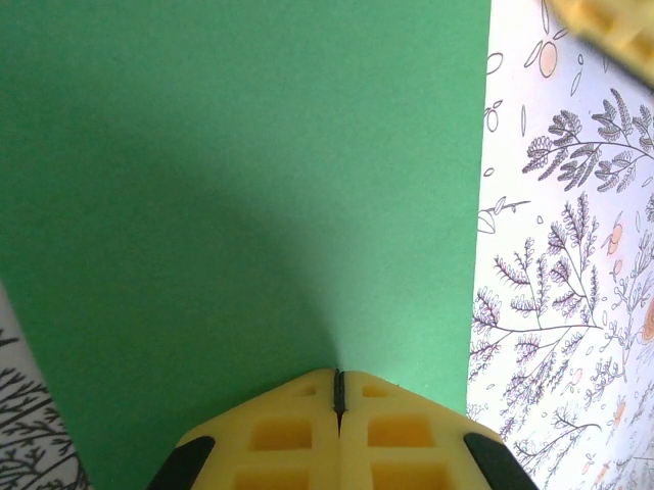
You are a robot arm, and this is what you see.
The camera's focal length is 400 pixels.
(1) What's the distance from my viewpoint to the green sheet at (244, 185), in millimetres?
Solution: roughly 70 mm
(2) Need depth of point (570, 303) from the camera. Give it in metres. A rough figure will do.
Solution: roughly 0.16 m
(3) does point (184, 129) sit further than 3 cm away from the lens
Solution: yes
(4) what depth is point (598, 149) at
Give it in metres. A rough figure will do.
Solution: roughly 0.14 m
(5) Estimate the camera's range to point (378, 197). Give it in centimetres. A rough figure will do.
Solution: roughly 9 cm
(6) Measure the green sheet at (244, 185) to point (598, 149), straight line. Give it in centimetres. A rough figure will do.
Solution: roughly 14 cm
